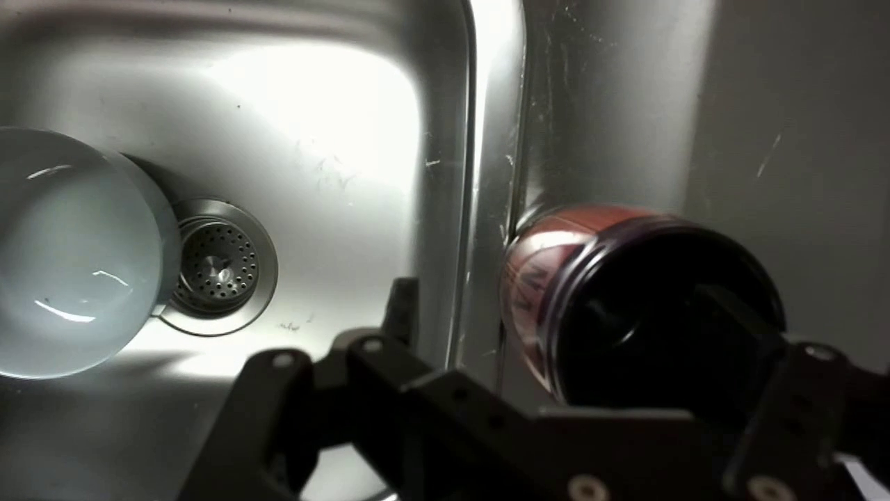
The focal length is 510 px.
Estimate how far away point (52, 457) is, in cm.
40.6
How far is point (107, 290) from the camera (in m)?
0.432
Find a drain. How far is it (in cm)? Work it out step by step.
Position in the image: (230, 263)
Opposite edges: (214, 334), (230, 204)
Span in the image = sqrt((230 - 214)^2 + (334 - 204)^2) = 131 px
Actual span ≈ 11.4 cm
Depth = focal length * actual span / span in the image = 510 * 11.4 / 131 = 44.4 cm
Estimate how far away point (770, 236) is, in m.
0.310
